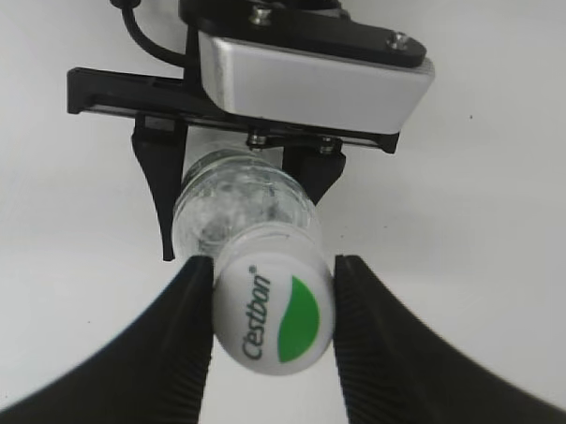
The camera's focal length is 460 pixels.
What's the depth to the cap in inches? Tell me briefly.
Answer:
Looks like 4.5 in.
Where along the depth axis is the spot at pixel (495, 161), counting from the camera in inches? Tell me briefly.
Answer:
Looks like 13.4 in.
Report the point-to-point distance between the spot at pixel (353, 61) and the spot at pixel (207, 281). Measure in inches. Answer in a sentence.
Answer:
I get 3.5 in.
